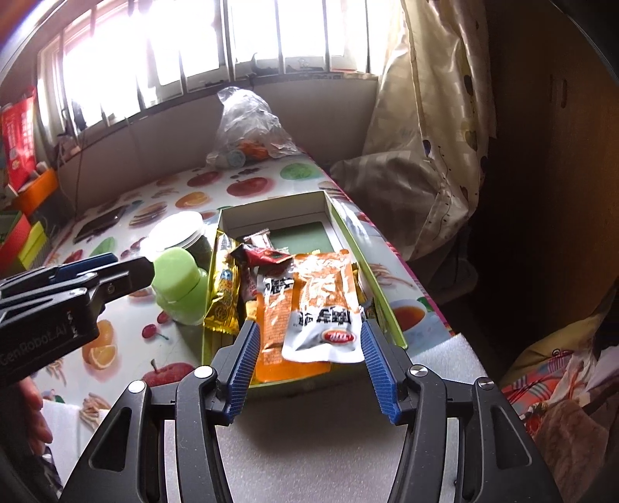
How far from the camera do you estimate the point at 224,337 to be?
19.5 cm

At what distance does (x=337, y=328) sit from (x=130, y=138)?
29.40 inches

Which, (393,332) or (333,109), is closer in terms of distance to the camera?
(393,332)

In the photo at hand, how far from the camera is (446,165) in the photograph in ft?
1.531

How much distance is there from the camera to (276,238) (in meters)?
0.301

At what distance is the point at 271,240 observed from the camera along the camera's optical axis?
0.298 m

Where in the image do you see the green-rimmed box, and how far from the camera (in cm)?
(381,294), 18.1 cm

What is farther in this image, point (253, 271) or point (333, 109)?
point (333, 109)

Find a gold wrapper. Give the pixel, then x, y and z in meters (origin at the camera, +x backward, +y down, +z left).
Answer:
(224, 294), at (-0.194, 0.027, 0.071)

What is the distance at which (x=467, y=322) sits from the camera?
70.0 cm

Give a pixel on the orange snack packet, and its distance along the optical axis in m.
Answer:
(323,298), 0.179 m

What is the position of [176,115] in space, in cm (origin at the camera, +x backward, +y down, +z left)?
(-49.3, -41.3, 36.6)

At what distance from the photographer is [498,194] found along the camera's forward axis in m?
0.520

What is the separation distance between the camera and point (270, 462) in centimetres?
12.2

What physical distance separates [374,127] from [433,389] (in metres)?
0.729

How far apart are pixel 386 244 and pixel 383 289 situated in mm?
75

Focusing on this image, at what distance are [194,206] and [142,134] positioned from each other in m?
0.383

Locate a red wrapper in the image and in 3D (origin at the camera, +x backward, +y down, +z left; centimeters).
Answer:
(267, 256), at (-22.6, -0.6, 3.9)

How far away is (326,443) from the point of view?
0.132 meters

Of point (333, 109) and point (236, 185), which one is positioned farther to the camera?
point (333, 109)

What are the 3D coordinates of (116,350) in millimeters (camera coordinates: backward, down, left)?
(-190, 98, 216)
